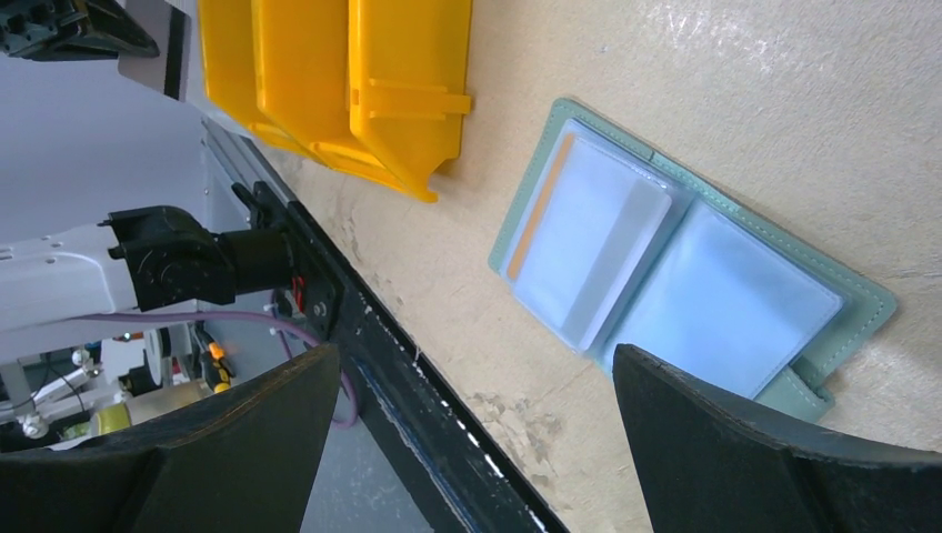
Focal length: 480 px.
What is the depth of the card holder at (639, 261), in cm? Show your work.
Real span ≈ 16.2 cm
Edges: (518, 191), (824, 377)
Span in the image = sqrt((824 - 518)^2 + (377 - 191)^2) = 358 px
Depth = focal length * real span / span in the image = 480 * 16.2 / 358 = 21.7 cm
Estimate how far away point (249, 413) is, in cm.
8.9
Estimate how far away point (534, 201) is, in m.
0.249
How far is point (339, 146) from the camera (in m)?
0.318
